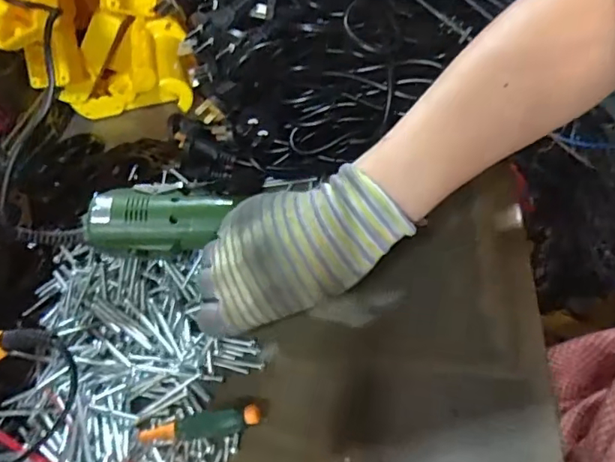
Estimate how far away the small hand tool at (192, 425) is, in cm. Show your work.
Opposite edges: (138, 436), (261, 416)
Real span across the line of sight ≈ 7.7 cm
Apparent span = √((261 − 138)² + (436 − 416)²) = 125 px
Focal length ≈ 530 px
Depth = focal length × real span ÷ apparent span = 530 × 7.7 ÷ 125 = 32.6 cm
